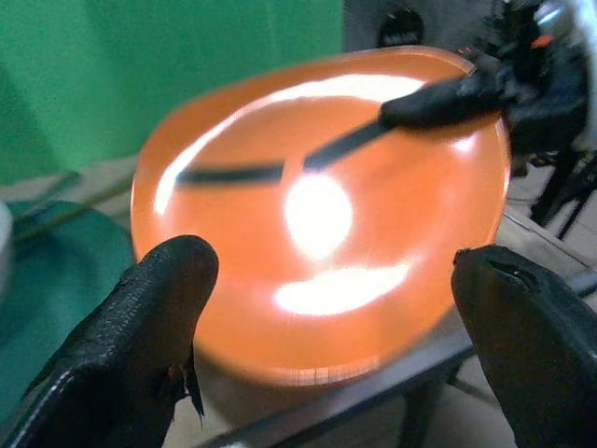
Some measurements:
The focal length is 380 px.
Seen from the camera, point (214,125) lies at a depth of 29.7 cm.
Seen from the camera, point (253,57) lies at a depth of 41.7 cm.
Point (116,225) appears at a camera distance of 28.3 cm.
Point (170,372) is at a depth of 7.4 cm.
From the camera's viewpoint, the closer of point (102,251) and point (573,127) is point (573,127).
In camera coordinates, point (461,236) has a depth of 18.9 cm.
The straight-line distance between point (214,125) and point (573,127) is 23.4 cm.
